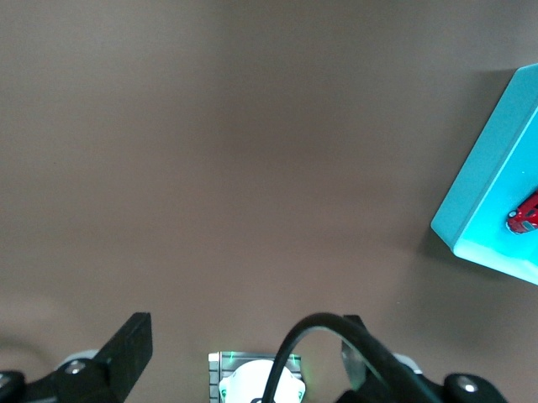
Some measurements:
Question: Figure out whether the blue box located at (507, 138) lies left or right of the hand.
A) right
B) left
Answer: A)

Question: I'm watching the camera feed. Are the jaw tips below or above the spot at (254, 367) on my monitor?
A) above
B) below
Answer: A)

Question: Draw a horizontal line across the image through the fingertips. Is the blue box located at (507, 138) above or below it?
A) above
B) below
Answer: A)

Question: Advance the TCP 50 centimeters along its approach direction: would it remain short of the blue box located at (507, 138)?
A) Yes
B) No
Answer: B)

